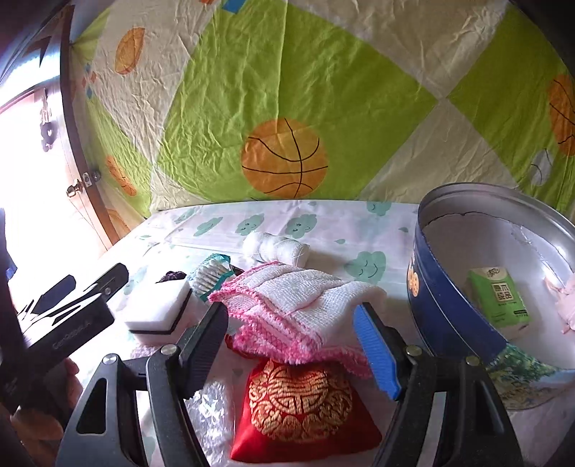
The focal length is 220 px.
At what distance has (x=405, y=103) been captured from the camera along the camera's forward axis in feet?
0.716

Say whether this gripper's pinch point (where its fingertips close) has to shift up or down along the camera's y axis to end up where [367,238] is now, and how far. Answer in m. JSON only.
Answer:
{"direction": "up", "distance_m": 0.048}

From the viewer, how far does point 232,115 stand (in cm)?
29.9

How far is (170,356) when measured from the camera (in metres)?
0.066

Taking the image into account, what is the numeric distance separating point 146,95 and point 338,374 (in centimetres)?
55.2

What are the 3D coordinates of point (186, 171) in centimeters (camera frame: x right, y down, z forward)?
(-21.7, -16.0, 40.8)

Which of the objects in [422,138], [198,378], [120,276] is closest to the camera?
[198,378]

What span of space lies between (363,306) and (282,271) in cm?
10.3

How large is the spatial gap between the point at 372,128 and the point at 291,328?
0.913 feet

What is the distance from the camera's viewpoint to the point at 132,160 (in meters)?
0.447

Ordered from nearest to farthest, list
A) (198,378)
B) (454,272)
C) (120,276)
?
1. (198,378)
2. (120,276)
3. (454,272)

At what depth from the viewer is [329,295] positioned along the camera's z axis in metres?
0.155

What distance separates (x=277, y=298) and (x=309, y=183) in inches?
10.33

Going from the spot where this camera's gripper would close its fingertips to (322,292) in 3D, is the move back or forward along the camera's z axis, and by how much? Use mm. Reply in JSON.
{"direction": "forward", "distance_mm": 33}

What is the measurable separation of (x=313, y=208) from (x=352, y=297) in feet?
0.785

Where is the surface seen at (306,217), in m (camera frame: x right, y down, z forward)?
(0.026, -0.049, 0.353)

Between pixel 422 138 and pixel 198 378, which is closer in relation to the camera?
pixel 198 378

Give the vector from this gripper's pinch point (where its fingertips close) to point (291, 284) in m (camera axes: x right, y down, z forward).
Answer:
(0.000, -0.008, 0.040)

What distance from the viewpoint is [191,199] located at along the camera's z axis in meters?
0.484

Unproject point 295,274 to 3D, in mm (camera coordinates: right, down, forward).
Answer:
(5, 24, 189)

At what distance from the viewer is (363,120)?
25.6 cm

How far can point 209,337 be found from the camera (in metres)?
0.087

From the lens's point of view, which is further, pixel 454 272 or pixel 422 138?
pixel 422 138

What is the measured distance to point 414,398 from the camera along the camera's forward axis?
4.8 cm

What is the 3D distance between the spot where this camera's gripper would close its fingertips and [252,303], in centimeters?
3.6

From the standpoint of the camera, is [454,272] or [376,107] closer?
[454,272]

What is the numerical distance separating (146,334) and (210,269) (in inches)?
3.79
